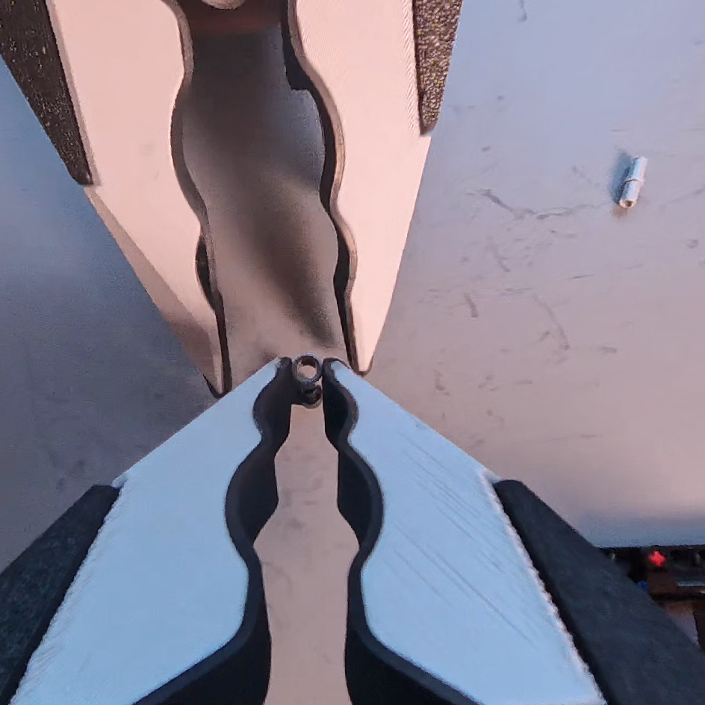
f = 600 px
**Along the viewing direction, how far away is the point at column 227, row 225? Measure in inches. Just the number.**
7.9

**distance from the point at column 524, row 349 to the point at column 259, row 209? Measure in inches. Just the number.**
3.8

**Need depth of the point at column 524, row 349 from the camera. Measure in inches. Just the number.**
7.7

